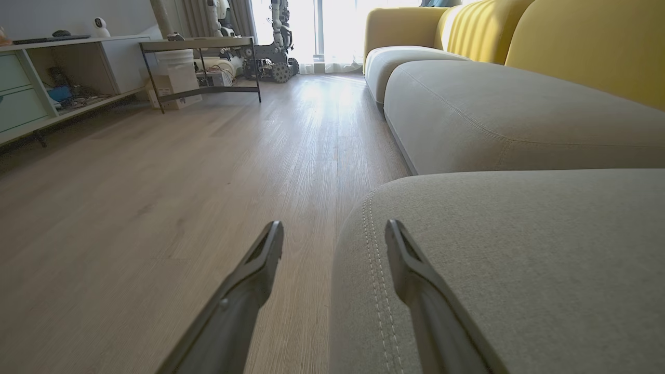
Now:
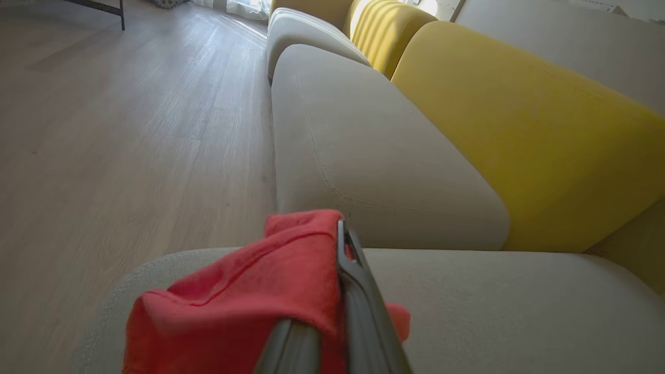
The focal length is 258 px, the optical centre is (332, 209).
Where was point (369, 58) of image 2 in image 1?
[472, 58]
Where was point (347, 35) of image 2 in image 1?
[441, 49]
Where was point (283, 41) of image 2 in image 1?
[388, 67]
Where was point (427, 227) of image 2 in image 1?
[622, 162]
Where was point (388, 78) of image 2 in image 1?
[501, 64]
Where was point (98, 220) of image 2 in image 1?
[282, 220]
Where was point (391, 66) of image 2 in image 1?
[501, 54]
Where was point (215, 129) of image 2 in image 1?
[345, 150]
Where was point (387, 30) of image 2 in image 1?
[488, 26]
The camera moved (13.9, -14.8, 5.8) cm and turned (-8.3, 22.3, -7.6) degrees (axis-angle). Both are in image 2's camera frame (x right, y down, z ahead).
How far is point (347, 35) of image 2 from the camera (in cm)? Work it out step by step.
Same point in image 1: (441, 49)
Lens distortion: small
Corrected for the turn = (441, 49) rotated by (8.3, -22.3, 7.6) degrees = (362, 22)
Parallax in x = 362 - 347 = 15 px
Pixels from centre = 362 - 332 = 30 px
Depth = (focal length * move right - pixels from centre * move ahead) / parallax = (258 * 13.9 - 30 * 5.8) / 15 = (3586.2 - 174) / 15 = 3412.2 / 15 = 227.5 cm
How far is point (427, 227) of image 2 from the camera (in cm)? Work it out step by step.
Same point in image 1: (622, 162)
Lens distortion: too large to triangulate
Depth by eye ~ 56.8 cm
